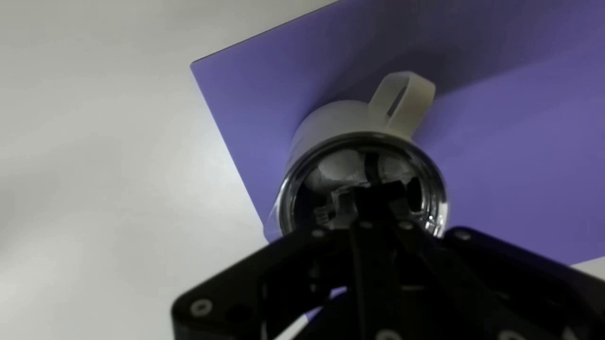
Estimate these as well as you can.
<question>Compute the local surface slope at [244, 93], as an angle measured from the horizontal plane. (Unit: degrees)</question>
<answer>0</answer>
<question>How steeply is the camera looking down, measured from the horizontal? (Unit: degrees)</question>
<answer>69</answer>
